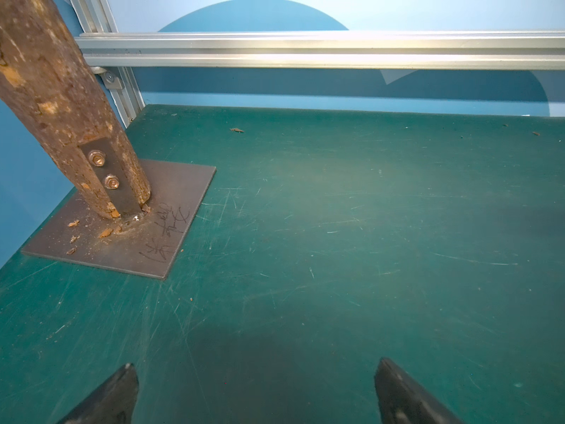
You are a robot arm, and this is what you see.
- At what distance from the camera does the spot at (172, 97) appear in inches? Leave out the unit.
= 14.5
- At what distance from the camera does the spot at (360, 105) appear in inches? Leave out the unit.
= 14.7
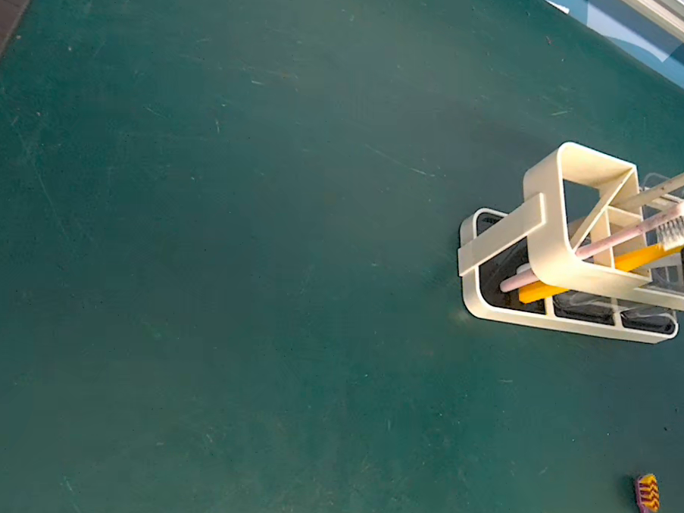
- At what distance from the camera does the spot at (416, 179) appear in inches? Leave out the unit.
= 15.6
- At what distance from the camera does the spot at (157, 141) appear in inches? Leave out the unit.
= 13.2
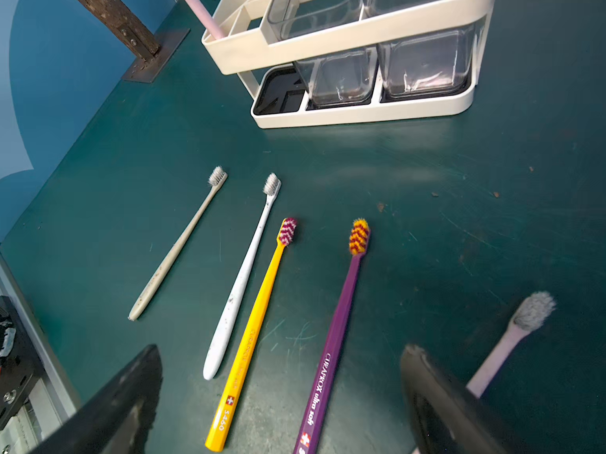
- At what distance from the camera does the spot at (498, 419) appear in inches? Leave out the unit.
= 2.8
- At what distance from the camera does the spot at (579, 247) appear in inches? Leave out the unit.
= 7.3
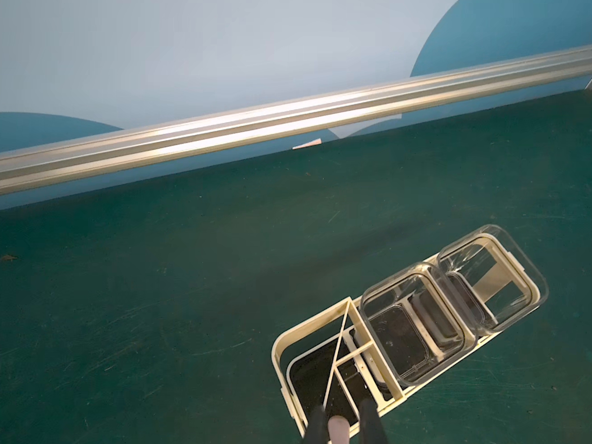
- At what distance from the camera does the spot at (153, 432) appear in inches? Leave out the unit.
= 11.7
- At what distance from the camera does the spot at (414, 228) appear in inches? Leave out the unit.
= 14.9
